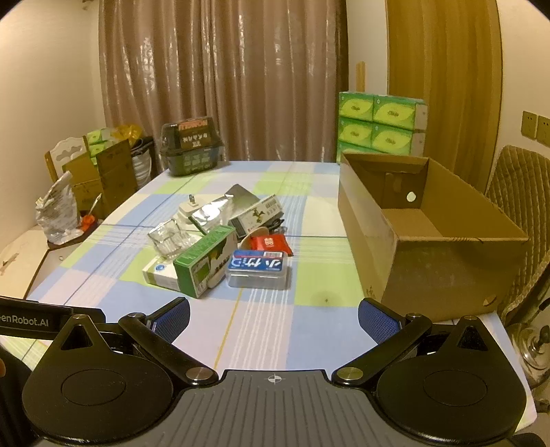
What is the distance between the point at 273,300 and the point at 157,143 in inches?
67.34

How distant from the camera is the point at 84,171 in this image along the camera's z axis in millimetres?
1033

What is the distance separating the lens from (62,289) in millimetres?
344

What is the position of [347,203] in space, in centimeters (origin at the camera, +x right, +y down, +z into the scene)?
(13.2, -6.3, 44.8)

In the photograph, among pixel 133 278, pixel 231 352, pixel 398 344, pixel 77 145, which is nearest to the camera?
pixel 398 344

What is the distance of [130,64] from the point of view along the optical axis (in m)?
1.36

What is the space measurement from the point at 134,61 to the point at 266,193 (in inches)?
66.94

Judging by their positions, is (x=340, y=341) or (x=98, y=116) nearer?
(x=340, y=341)

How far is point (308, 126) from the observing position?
154.9cm

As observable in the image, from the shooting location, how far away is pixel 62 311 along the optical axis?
0.401 ft

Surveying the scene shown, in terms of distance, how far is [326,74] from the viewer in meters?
1.33

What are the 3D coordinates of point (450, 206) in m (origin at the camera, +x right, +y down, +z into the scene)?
(0.340, -0.063, 0.410)

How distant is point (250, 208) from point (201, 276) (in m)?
0.17

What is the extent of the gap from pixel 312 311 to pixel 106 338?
278mm

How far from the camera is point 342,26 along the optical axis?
1.13 metres

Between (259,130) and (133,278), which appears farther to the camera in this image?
(259,130)

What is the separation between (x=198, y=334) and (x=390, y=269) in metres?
0.23

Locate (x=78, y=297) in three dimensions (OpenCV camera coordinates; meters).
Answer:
(-0.327, 0.098, 0.333)

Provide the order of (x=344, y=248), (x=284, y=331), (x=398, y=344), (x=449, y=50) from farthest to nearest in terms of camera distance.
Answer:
(x=449, y=50)
(x=344, y=248)
(x=284, y=331)
(x=398, y=344)

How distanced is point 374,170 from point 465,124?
0.58m

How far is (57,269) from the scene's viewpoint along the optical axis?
393 mm

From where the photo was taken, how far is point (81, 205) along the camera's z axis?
109.3cm

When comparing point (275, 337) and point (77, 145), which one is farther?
point (77, 145)
